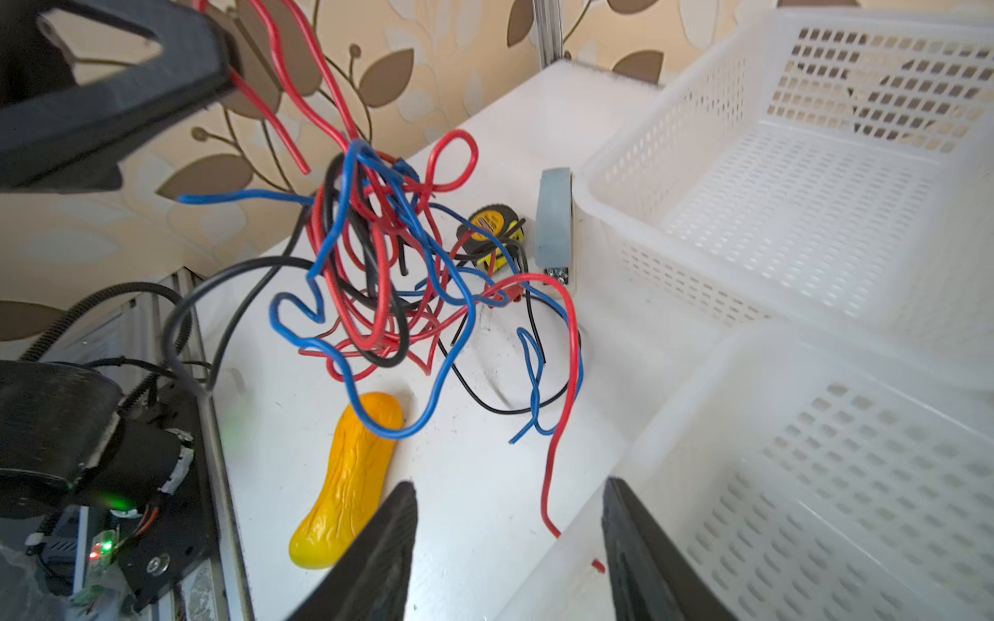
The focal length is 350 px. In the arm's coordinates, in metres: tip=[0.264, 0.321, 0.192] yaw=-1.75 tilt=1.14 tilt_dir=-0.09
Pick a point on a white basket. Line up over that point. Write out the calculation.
White basket: pixel (799, 179)
Spot straight below the gripper: (554, 555)
Error right in the picture ≈ 0.283 m
Error up in the picture ≈ 0.301 m
Picture right, in the arm's axes = (cos(yaw), sin(yaw)) = (cos(-1.75), sin(-1.75)) = (-0.178, -0.984)
Picture up, in the arm's axes = (-sin(yaw), cos(yaw)) = (0.984, -0.178)
Move = error right × picture right + error up × picture up = 0.283 × (-0.178, -0.984) + 0.301 × (0.984, -0.178) = (0.246, -0.332) m
New position = tip + move = (0.264, 0.321) + (0.246, -0.332) = (0.510, -0.011) m
Distance to move = √(0.246² + (-0.332)²) = 0.413 m
Lined up before the move (within 0.02 m)? 0.413 ≥ 0.02, so no
